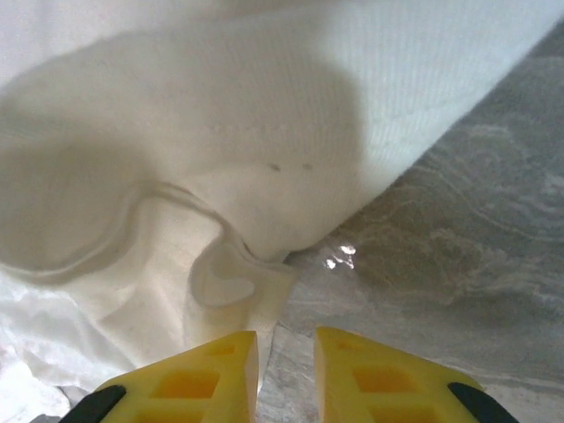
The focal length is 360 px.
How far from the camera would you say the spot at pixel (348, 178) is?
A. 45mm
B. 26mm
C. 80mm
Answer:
C.
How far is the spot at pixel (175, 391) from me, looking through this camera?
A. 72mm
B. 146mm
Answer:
A.
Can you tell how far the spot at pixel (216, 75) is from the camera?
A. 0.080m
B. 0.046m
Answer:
A.
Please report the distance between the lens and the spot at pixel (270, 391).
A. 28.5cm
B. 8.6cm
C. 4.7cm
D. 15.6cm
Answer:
D.
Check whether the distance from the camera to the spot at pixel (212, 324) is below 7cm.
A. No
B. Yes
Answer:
A.
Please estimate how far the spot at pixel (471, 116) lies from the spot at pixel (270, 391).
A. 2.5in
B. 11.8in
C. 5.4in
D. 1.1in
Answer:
C.
